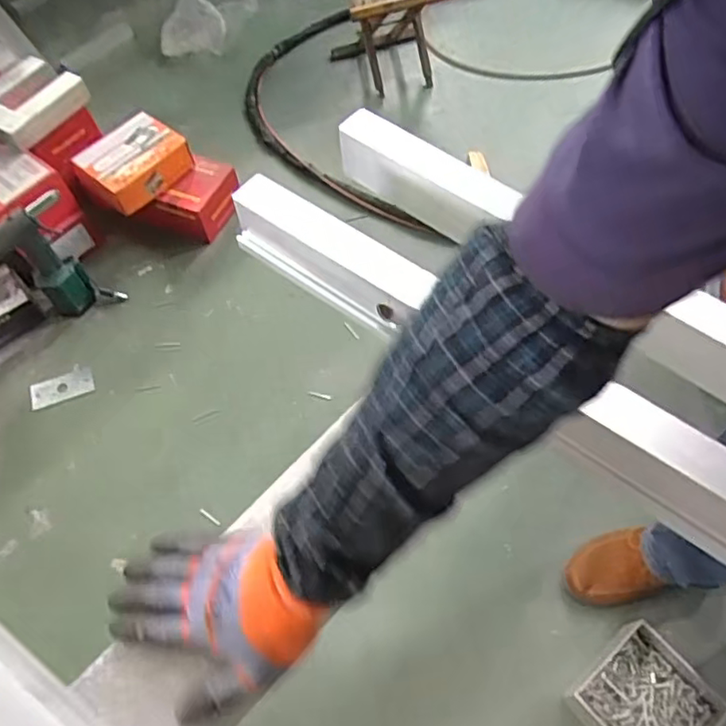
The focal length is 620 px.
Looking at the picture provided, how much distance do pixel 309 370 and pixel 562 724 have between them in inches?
28.31

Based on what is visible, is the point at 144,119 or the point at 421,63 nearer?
the point at 144,119

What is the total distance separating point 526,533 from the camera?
40.82 inches

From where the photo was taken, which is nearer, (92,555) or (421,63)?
(92,555)

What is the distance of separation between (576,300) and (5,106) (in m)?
1.392

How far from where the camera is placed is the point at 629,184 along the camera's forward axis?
0.787 ft

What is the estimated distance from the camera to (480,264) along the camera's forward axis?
0.311 m

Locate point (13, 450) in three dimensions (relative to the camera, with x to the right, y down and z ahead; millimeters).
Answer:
(-655, 164, 1171)

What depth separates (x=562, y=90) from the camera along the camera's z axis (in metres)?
1.536

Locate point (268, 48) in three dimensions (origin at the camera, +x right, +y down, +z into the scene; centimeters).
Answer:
(-27.3, -90.8, 177.1)

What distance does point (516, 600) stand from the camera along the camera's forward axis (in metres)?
1.000

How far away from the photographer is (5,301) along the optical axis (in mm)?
1262

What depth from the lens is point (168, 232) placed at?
1.412 meters

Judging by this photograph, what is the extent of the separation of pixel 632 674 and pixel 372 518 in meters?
0.727

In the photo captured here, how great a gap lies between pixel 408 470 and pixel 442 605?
2.205 ft

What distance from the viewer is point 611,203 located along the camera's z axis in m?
0.245

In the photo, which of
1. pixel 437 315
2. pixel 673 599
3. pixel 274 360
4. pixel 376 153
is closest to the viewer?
pixel 437 315

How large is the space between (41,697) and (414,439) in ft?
0.746

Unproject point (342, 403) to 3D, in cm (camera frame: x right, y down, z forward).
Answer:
(-3.9, 7.6, 117.4)

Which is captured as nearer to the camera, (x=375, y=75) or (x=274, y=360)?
(x=274, y=360)

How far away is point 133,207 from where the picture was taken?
129.0cm

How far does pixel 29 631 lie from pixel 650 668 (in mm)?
946

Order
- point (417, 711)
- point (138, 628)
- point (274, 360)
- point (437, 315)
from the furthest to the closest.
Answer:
point (274, 360) → point (417, 711) → point (138, 628) → point (437, 315)
